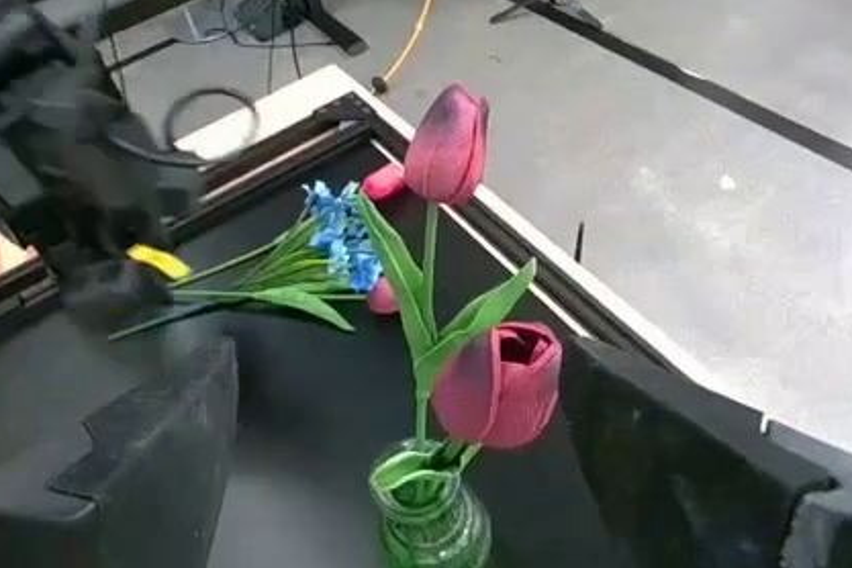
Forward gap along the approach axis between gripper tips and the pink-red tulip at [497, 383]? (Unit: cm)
5.8 cm
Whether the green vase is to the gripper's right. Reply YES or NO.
YES
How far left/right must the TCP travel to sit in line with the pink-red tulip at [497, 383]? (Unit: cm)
2.9 cm to the right
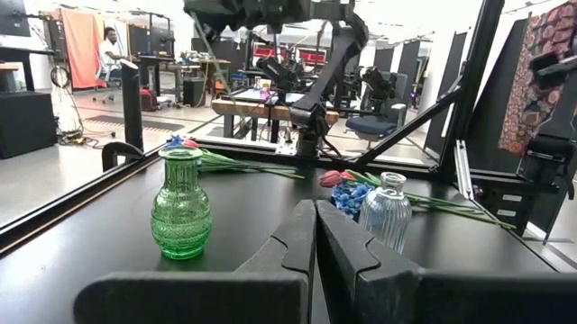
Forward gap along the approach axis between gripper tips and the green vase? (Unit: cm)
20.5 cm
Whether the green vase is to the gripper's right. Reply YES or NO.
NO
